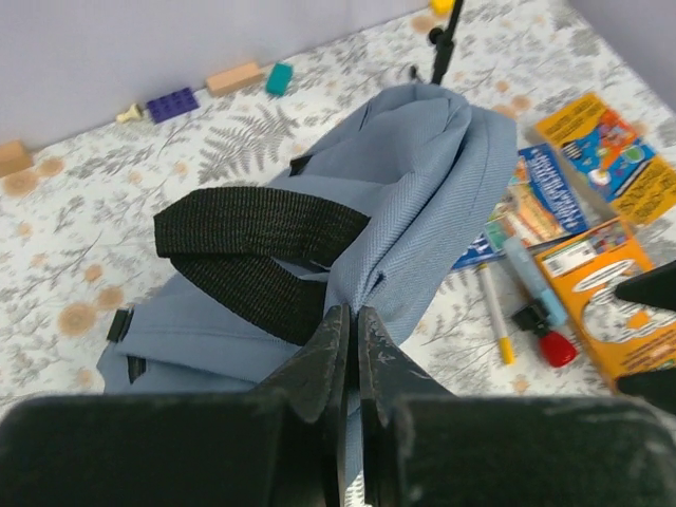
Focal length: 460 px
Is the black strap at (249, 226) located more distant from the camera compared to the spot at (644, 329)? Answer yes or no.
No.

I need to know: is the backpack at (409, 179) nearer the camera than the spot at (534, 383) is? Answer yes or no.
Yes.

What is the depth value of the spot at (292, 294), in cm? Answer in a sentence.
The spot at (292, 294) is at a depth of 15.9 cm.

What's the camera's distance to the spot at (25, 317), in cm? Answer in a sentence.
The camera sees the spot at (25, 317) at a depth of 52.0 cm.

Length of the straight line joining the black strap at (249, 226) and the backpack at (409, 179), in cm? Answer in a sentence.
The Euclidean distance from the black strap at (249, 226) to the backpack at (409, 179) measures 5.7 cm.

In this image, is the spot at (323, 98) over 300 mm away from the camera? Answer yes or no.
Yes.

